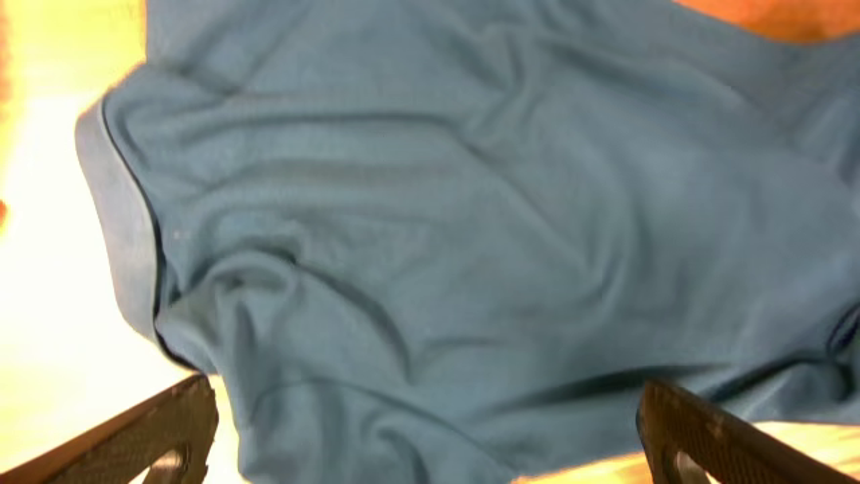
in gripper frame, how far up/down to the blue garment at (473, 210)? The gripper should go 2.1 inches down.
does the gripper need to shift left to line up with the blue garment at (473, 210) No
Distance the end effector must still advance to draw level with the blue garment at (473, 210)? It's 9.5 inches.
